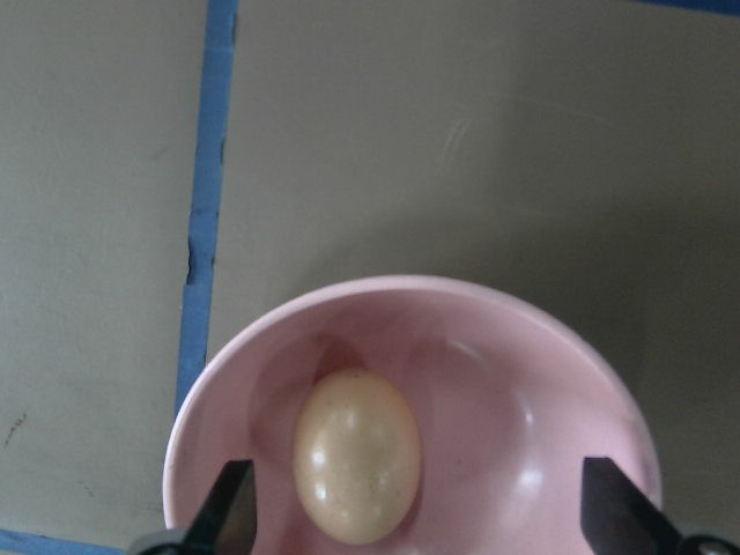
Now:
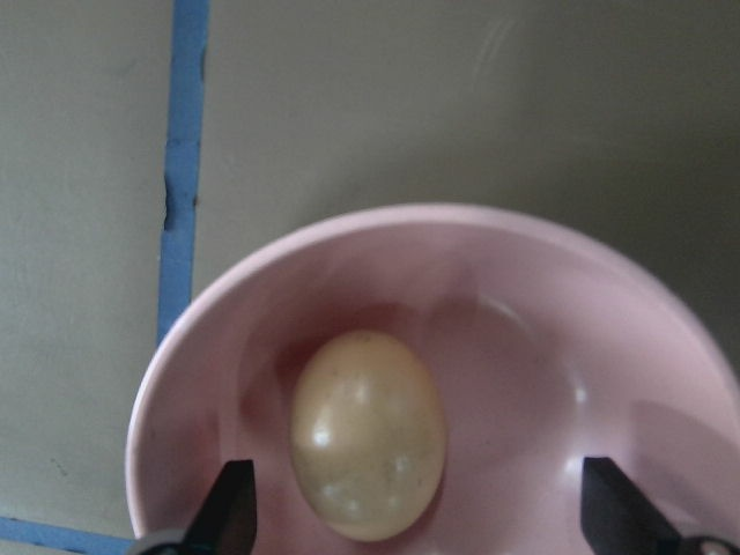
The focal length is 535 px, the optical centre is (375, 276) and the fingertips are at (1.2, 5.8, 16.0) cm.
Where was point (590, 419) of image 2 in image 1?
[540, 440]
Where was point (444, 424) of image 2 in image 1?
[419, 445]
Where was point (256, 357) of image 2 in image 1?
[265, 390]
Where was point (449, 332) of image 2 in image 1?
[424, 369]
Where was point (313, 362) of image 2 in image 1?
[312, 393]
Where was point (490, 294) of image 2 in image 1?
[457, 339]
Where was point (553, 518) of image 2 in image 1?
[514, 524]
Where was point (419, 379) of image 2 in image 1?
[398, 408]
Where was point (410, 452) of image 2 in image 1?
[390, 469]
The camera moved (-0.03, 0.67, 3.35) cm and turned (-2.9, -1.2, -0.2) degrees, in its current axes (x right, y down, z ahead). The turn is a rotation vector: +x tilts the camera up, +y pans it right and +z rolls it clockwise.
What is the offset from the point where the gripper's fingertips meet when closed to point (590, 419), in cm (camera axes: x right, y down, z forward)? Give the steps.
In image 1: (540, 440)
Lens distortion: small
Without the rotation = (540, 440) rotated by (2.9, 1.2, 0.2) degrees = (549, 412)
Disparity in x = 549 - 590 = -41 px
Pixels from centre = 549 - 375 = 174 px
Depth = (focal length * move right - pixels from centre * move ahead) / disparity = (535 * (-0.03) - 174 * 3.35) / (-41) = (-16.05 - 582.9) / (-41) = -598.95 / (-41) = 14.6 cm
Right of the camera = (x - centre x) * depth / focal length = (590 - 375) * 14.6 / 535 = 5.9 cm
Down from the camera = (y - centre y) * depth / focal length = (419 - 276) * 14.6 / 535 = 3.9 cm
From the fingertips = (right, down, depth) - fingertips = (5.9, 3.9, 14.6) - (1.2, 5.8, 16.0) = (4.7, -1.9, -1.4) cm
Between the fingers? no
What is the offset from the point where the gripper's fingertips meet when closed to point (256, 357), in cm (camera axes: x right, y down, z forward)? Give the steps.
In image 1: (265, 390)
Lens distortion: small
Without the rotation = (265, 390) rotated by (2.9, 1.2, 0.2) degrees = (277, 361)
Disparity in x = 277 - 256 = 21 px
Pixels from centre = 277 - 375 = -98 px
Depth = (focal length * move right - pixels from centre * move ahead) / disparity = (535 * (-0.03) - (-98) * 3.35) / 21 = (-16.05 - (-328.3)) / 21 = 312.25 / 21 = 14.9 cm
Right of the camera = (x - centre x) * depth / focal length = (256 - 375) * 14.9 / 535 = -3.3 cm
Down from the camera = (y - centre y) * depth / focal length = (357 - 276) * 14.9 / 535 = 2.3 cm
From the fingertips = (right, down, depth) - fingertips = (-3.3, 2.3, 14.9) - (1.2, 5.8, 16.0) = (-4.5, -3.5, -1.1) cm
Between the fingers? no
